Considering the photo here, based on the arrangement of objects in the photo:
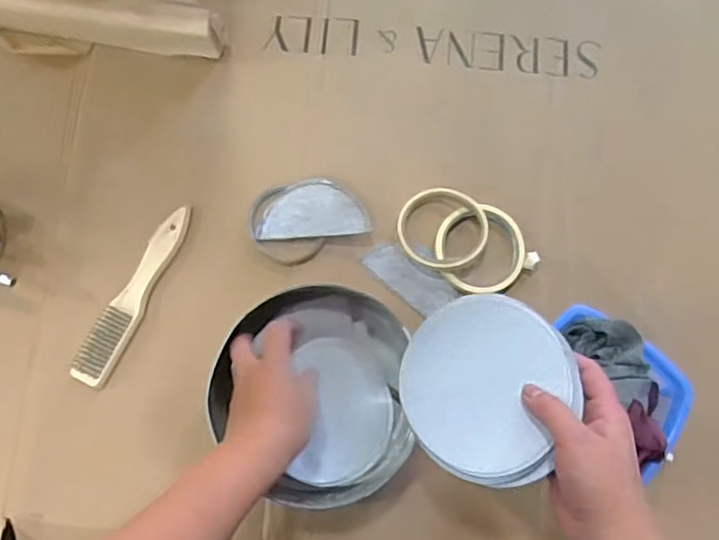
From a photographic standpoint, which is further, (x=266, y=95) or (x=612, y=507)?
(x=266, y=95)

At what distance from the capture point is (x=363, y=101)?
67.6cm

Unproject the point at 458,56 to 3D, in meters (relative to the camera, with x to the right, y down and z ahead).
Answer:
(0.111, -0.239, 0.690)

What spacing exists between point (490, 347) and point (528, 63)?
1.254 ft

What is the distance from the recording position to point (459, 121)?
2.226ft

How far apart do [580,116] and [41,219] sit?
23.11 inches

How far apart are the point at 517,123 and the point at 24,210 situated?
534 mm

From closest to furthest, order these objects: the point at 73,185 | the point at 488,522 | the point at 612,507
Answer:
the point at 612,507 < the point at 488,522 < the point at 73,185

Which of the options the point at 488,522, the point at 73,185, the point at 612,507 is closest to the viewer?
the point at 612,507

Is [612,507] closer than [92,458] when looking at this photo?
Yes

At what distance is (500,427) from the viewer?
44.3 cm

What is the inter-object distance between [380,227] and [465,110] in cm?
16.8

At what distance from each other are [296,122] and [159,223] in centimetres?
18.0

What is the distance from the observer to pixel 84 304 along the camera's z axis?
632mm

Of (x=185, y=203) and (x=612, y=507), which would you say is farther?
(x=185, y=203)

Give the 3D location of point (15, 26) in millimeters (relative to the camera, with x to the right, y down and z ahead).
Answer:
(-372, -262, 674)

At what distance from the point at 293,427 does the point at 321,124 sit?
1.102 ft

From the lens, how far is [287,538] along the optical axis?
0.59 m

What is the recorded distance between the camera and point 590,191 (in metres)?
0.67

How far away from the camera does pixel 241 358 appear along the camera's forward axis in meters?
0.53

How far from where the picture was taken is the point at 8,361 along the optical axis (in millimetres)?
626

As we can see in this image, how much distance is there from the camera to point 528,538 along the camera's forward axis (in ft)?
1.92

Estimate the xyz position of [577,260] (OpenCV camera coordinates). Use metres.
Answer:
(0.231, -0.010, 0.648)
